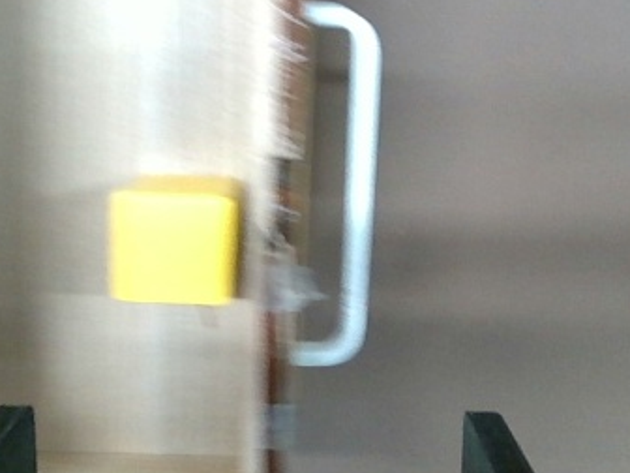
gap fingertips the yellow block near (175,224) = 6.2 inches
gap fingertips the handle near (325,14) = 9.0 inches
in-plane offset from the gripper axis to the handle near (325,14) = right: 0.9 inches and up: 4.4 inches
